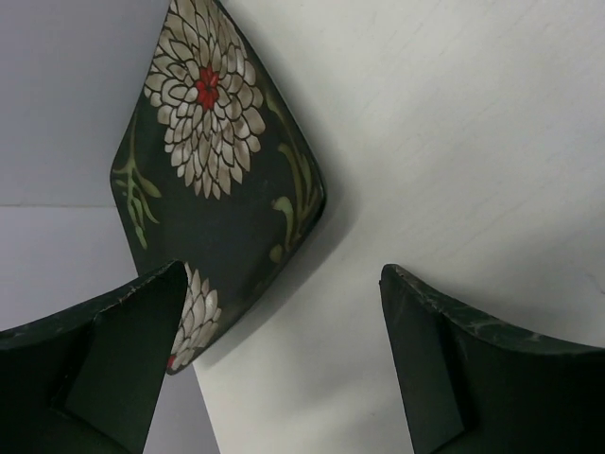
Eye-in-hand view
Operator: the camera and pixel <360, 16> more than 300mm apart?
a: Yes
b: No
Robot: b
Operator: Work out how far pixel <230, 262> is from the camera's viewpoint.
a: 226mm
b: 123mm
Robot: a
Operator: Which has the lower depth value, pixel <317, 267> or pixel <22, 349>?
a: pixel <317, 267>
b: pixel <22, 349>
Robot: b
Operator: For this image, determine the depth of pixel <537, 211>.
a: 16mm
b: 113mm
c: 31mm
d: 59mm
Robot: b
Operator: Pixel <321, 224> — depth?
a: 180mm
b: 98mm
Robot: a
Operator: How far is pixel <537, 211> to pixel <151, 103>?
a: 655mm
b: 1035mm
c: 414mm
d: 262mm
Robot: d
